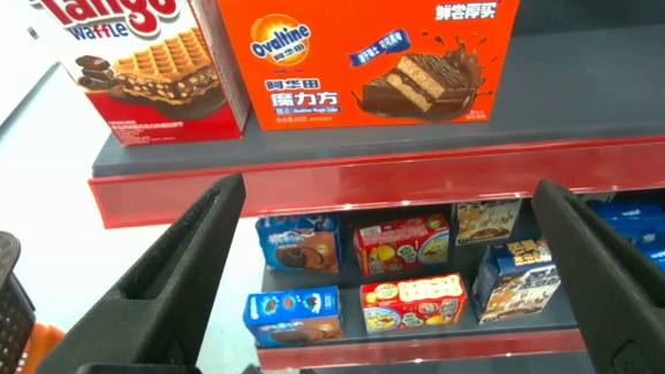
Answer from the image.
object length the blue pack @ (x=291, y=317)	12.3 centimetres
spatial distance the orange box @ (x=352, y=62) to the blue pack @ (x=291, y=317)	33.9 centimetres
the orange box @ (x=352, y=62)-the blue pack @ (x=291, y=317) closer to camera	The orange box
